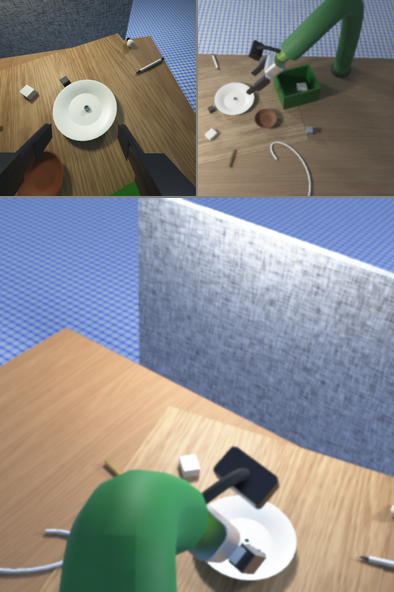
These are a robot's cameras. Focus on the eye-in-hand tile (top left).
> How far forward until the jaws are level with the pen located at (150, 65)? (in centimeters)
18.3 cm.
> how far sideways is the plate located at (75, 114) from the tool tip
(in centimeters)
Left 3.2 cm.
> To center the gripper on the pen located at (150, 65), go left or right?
Right.
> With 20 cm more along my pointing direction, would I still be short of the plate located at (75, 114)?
No.
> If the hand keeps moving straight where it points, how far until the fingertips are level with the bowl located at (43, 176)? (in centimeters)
4.2 cm.
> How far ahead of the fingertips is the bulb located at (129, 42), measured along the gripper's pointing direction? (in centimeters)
23.4 cm.
